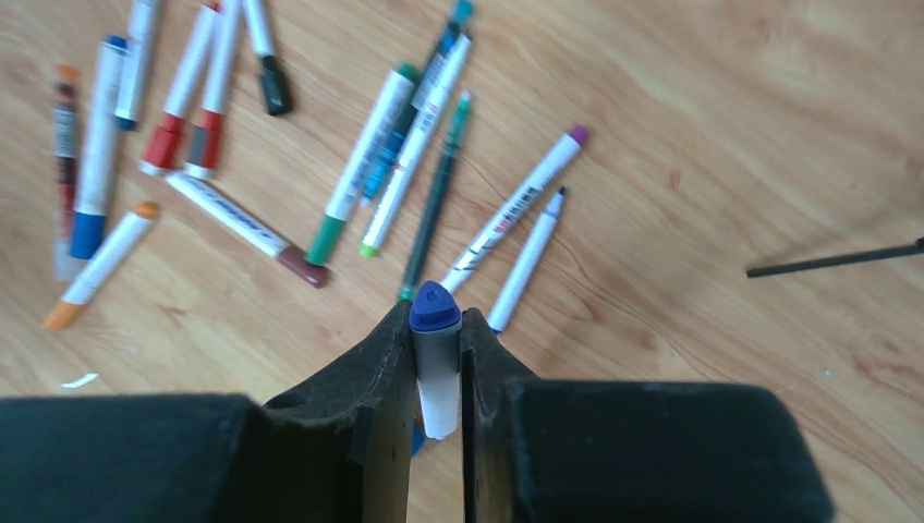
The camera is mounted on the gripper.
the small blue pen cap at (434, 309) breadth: 1.2 cm
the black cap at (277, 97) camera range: 26.3 cm
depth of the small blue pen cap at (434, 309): 12.9 cm
